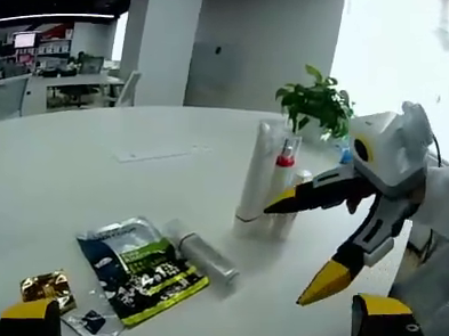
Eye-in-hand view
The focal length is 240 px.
Input: Would the round white table at pixel (65, 179) be farther from the viewpoint than the silver tube at pixel (202, 251)? Answer in JSON.
Output: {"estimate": true}
Input: How far is the spot at pixel (57, 234) to the tall white bottle at pixel (255, 181)? (in centimeters) Round it. Answer in JSON.
Output: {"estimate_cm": 30}
Input: How far from the camera would you say the spot at pixel (24, 136) is? (in centimeters) Round it. Answer in JSON.
Output: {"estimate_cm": 57}
Input: Find the distance between the small gold sachet at pixel (47, 287) and the camera. (in centimeters) Round it. Answer in JSON.
Output: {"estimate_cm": 20}
Input: how far away is the spot at pixel (306, 62) from the camera in this shot
(in centimeters) Round it. Answer in JSON.
Output: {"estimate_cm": 254}
Input: Need depth of the spot at pixel (266, 225) from the camera. (in centimeters) Round it. Answer in JSON.
Output: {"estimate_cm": 40}
